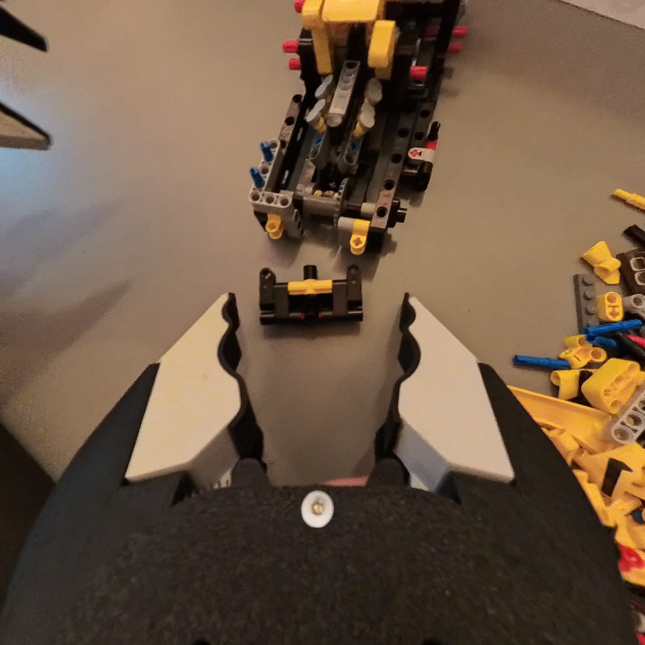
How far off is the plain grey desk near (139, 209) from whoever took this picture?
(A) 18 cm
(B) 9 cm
(A)
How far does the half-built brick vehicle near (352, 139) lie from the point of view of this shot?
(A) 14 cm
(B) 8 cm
(A)
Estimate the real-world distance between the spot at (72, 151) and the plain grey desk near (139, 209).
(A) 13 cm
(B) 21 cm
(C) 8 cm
(C)
